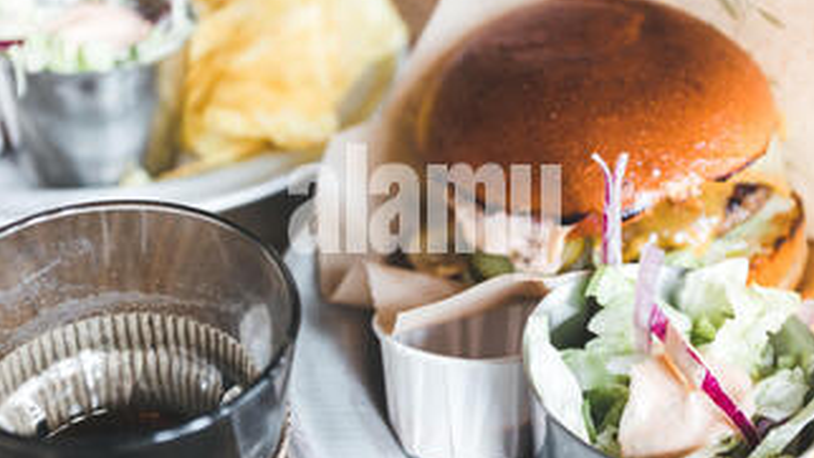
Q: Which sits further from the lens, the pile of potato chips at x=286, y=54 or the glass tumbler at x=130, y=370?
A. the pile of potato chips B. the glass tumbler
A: A.
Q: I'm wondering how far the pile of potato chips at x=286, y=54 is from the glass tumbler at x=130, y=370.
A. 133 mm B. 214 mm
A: B.
